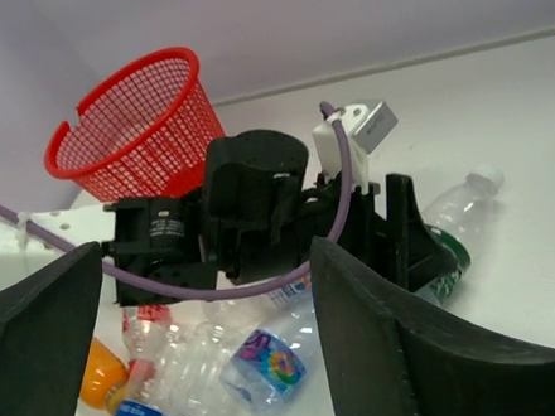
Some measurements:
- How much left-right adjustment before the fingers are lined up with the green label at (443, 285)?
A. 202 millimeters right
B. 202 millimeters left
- A. 202 millimeters right
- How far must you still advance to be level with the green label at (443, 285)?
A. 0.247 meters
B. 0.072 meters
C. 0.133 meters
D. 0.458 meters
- C. 0.133 meters
